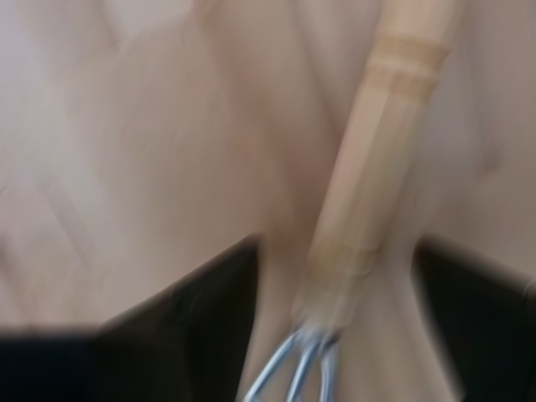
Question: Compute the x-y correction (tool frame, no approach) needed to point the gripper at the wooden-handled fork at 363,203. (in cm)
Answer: 0.4 cm to the right and 2.2 cm up to line up with the wooden-handled fork at 363,203.

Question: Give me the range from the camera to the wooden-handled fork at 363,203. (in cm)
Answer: Looks like 9.2 cm.

